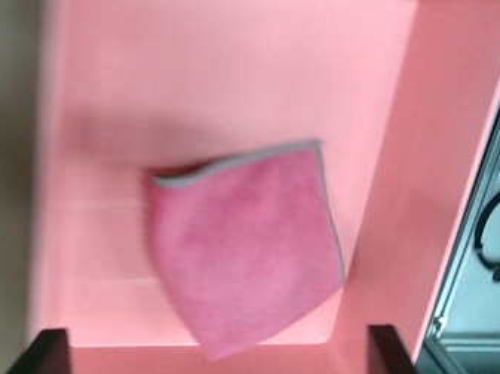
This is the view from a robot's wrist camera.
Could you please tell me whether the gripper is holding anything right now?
No, the gripper's jaws look open and nothing is held between them.
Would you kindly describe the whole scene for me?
The camera looks down into a light pink bin with a darker pink, grey-edged cloth lying inside it. The dark tips of a gripper show at the bottom corners. At the right edge, outside the bin, there is a pale bluish area with a black, curved, cord-like object.
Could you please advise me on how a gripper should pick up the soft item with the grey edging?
Pinch a fold or a raised edge of the fabric gently, then lift it slowly straight up.
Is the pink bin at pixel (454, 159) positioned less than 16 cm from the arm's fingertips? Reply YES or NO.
NO.
